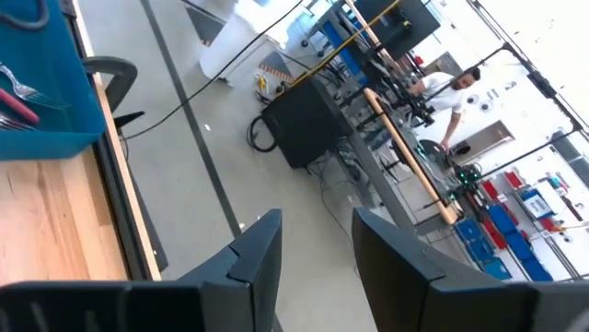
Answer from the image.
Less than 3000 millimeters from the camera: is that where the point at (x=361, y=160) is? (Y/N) Y
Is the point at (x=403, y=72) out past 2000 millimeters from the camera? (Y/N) Y
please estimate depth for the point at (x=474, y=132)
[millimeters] Approximately 3483 millimeters.
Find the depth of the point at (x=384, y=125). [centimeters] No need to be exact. Looks like 233 centimeters.
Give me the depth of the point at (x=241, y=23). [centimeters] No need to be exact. I'd estimate 201 centimeters.
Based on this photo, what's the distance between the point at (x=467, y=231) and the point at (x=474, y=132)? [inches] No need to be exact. 45 inches or so.
